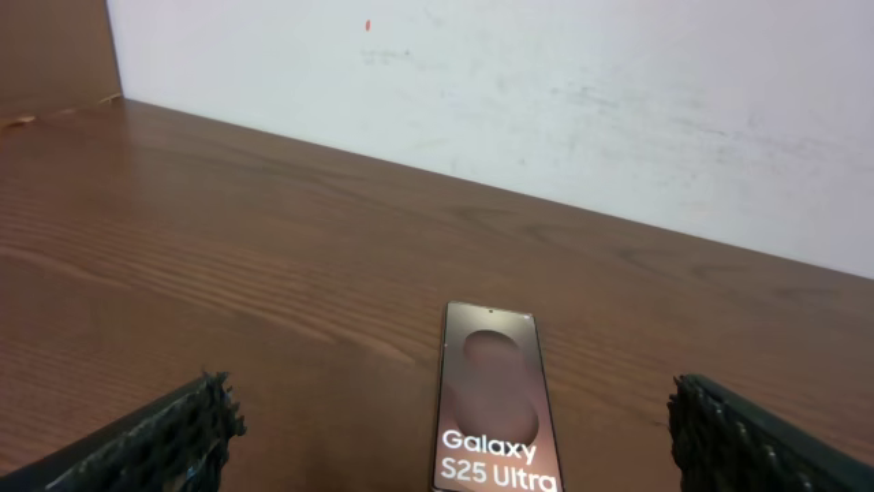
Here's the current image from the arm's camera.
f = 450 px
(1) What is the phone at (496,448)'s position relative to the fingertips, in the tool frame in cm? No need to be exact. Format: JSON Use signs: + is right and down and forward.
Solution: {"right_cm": 3, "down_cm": 15, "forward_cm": 11}
